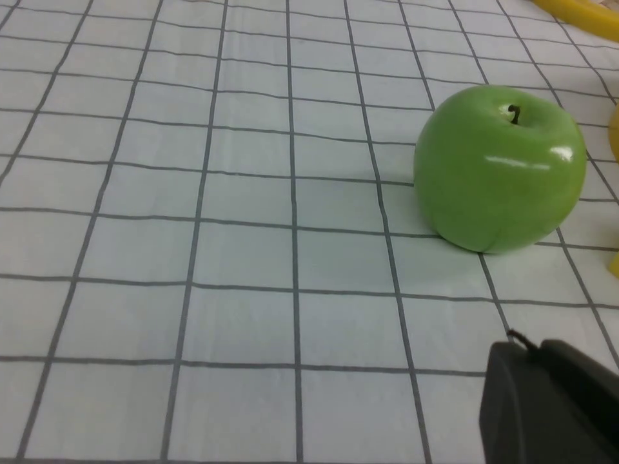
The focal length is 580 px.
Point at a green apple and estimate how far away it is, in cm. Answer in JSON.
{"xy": [500, 145], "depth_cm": 25.0}
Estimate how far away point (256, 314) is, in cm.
25.1
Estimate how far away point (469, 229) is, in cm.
27.4
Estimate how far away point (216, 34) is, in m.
0.415
